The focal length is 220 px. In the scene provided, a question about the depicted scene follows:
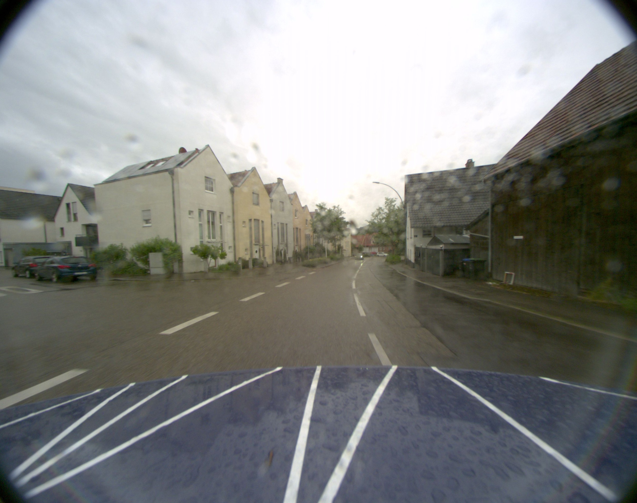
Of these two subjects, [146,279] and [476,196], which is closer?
[146,279]

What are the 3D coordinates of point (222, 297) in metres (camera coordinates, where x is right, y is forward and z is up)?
(-3.83, 8.79, -1.68)

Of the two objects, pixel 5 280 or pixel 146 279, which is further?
pixel 5 280

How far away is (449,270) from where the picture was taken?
13.0m

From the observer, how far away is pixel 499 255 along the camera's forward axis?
10.4m

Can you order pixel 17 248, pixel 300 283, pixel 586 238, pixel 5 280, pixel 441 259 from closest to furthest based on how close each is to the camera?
pixel 586 238 < pixel 300 283 < pixel 441 259 < pixel 5 280 < pixel 17 248

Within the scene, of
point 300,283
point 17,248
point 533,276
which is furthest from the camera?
point 17,248

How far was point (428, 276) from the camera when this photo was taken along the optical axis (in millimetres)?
14504

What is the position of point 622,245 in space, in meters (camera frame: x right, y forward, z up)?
(7.84, 5.80, 0.22)

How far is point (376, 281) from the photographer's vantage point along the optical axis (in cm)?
1306

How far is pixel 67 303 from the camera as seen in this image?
800cm

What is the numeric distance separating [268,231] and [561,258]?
22571mm

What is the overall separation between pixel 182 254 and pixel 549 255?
19672 mm

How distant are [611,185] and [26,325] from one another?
1575 centimetres

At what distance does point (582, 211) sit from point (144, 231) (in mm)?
23893

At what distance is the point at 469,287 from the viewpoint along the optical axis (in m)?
10.00

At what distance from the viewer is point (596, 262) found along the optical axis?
6.40 m

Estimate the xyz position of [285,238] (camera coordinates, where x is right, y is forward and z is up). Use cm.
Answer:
(-434, 2872, 200)

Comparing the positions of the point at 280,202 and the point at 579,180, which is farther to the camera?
the point at 280,202

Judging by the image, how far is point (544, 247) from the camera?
26.5 ft

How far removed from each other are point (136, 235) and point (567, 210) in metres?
24.7

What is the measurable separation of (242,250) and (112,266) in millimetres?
9267

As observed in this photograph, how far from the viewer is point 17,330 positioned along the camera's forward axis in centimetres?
535
